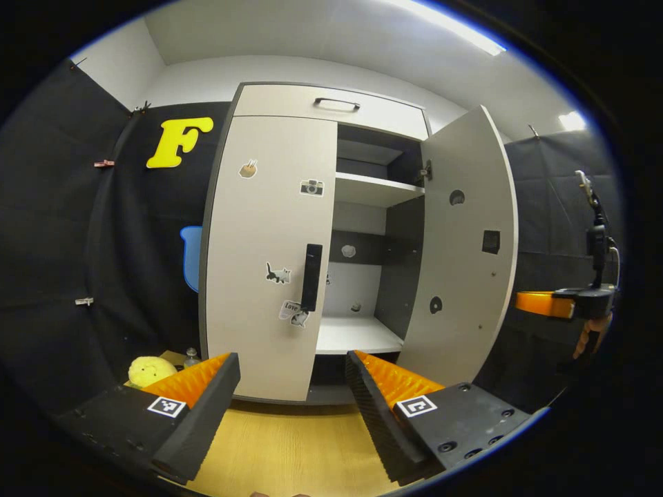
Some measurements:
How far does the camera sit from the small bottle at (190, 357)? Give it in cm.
49.8

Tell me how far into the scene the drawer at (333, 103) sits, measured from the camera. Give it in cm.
44.6

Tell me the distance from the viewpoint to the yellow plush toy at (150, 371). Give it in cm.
43.2

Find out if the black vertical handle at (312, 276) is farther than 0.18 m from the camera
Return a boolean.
true

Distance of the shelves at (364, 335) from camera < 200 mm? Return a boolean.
false

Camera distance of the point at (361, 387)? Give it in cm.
10.3

